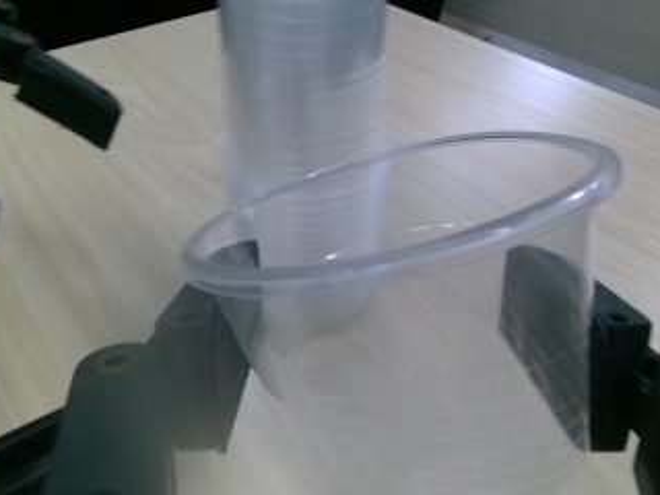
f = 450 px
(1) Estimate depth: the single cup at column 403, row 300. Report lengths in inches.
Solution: 2.4 inches.
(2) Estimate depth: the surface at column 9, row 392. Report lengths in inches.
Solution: 8.2 inches.
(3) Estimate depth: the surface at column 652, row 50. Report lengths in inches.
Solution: 52.9 inches.
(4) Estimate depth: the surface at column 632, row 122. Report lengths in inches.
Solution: 14.9 inches.
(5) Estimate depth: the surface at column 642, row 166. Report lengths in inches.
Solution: 13.1 inches.
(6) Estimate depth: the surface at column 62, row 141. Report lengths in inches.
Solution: 13.6 inches.
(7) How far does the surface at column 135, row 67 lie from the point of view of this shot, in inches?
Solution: 17.2 inches.
